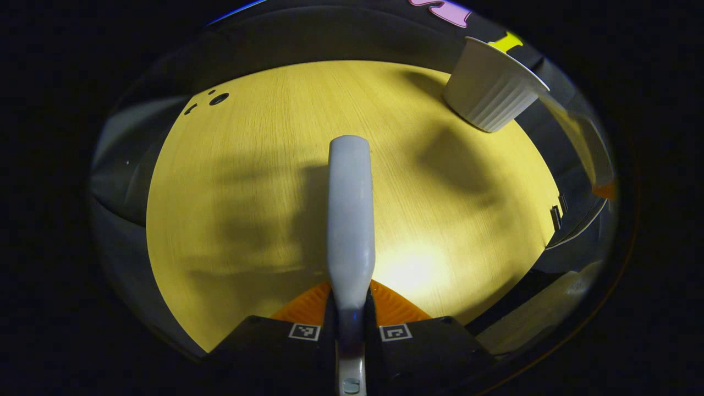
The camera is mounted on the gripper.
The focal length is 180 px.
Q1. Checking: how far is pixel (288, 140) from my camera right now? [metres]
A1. 0.240

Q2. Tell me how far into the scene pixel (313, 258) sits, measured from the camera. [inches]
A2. 7.5

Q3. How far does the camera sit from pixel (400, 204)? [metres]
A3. 0.230

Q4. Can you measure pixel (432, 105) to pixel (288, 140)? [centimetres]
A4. 32.9

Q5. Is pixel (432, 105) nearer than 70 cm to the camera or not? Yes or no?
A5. yes

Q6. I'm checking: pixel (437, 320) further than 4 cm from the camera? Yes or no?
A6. yes

